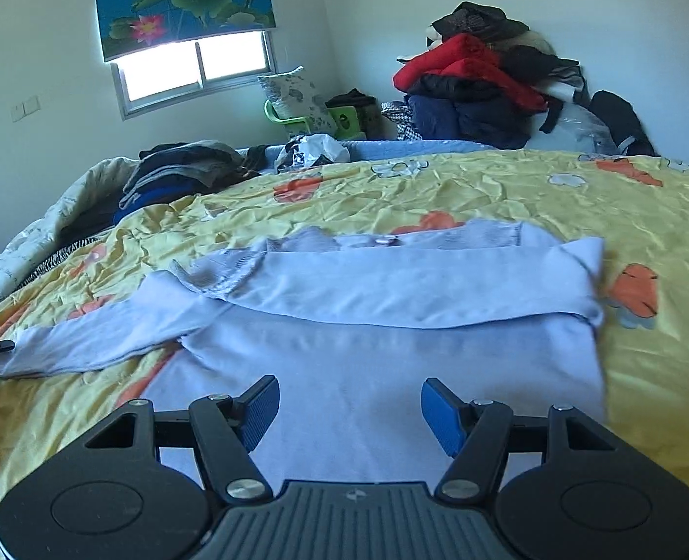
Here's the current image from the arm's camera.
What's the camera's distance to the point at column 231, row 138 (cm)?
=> About 216.6 cm.
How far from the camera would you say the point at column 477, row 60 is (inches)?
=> 48.3 in.
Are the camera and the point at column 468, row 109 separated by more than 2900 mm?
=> no
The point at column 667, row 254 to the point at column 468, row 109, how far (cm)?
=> 125.9 cm or so.
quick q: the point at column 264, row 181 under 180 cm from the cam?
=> yes
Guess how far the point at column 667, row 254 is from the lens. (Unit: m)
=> Estimated at 0.251 m.
